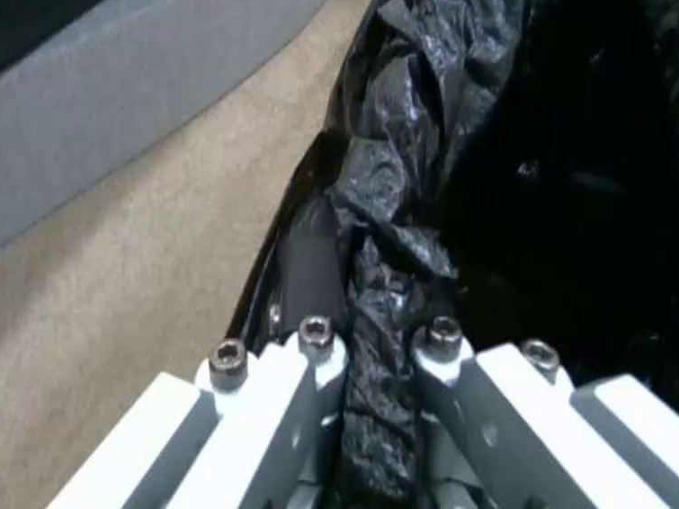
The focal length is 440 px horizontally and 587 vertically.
Prompt: Estimate how far from the lens point column 33, row 78 is. Reply in plain English.
Response: Looks like 43.3 centimetres.

Prompt: Give me the range from the camera to point column 85, row 330. Reply in plain English.
Response: Its depth is about 49.2 centimetres.

Prompt: farther from camera: point column 114, row 345 or point column 444, row 120? Reply in plain English.
Response: Point column 114, row 345 is more distant.

Prompt: So how far away from us is point column 111, row 381 in this picture? Reply in plain English.
Response: About 47.4 centimetres from the camera.

Prompt: How far is point column 33, row 307 from where the picture was taken? Reply in plain English.
Response: Estimated at 48.9 centimetres.

Prompt: Please give distance of point column 42, row 274 from point column 114, row 345. Reply in plain English.
Response: About 11.9 centimetres, straight-line.

Prompt: Camera-to-point column 42, row 274 range? Reply in plain English.
Response: Maybe 50.8 centimetres.

